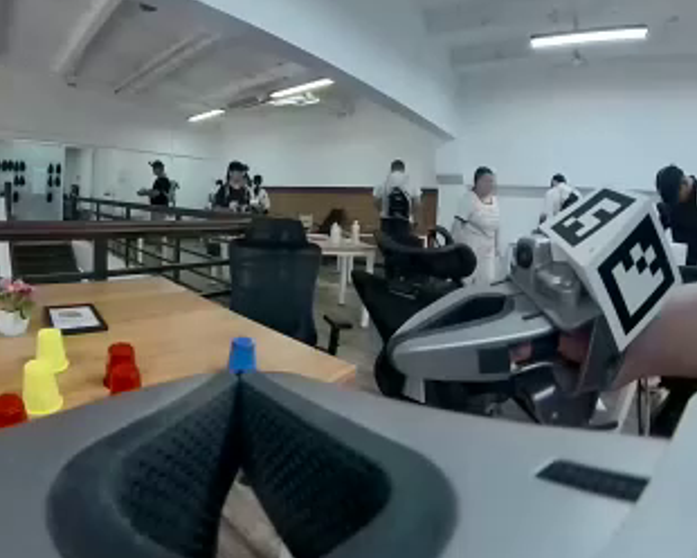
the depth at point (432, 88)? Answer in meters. 3.696
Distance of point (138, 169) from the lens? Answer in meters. 4.611
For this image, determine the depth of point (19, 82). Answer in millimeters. 2996
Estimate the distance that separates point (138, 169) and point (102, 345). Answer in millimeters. 5223
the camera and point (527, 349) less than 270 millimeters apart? yes
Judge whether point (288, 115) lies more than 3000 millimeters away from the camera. yes
